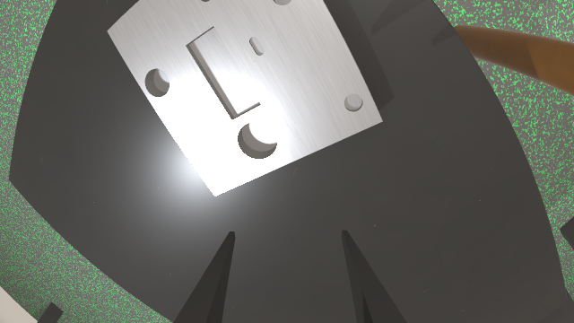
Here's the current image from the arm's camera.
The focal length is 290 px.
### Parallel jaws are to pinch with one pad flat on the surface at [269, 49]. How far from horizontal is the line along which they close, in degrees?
89

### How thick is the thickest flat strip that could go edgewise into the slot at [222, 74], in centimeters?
2.9

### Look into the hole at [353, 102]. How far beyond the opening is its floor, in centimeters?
0.4

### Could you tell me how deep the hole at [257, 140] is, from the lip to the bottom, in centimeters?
1.6

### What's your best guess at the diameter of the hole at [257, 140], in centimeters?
3.5

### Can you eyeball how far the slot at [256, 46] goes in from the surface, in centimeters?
0.3

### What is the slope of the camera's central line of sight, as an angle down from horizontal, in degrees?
62

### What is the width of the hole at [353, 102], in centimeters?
1.5

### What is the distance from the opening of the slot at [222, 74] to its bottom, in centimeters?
0.7

